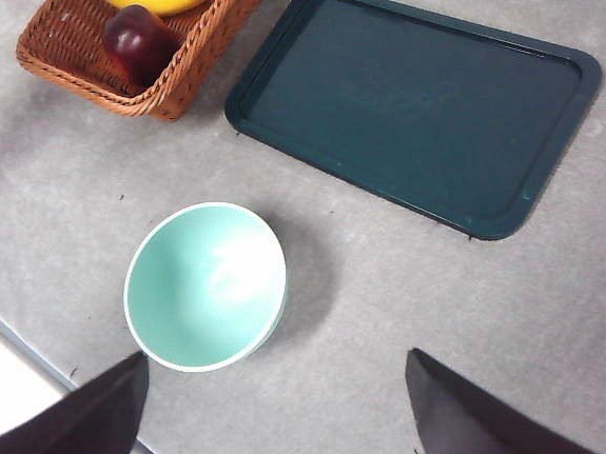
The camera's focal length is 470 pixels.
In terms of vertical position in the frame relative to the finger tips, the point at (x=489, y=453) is further down.
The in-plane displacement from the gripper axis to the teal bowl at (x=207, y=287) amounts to 5.8 centimetres to the left and 9.5 centimetres down.
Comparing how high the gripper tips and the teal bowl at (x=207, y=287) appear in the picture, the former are lower.
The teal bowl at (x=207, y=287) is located 27.0 centimetres from the end effector's fingertips.
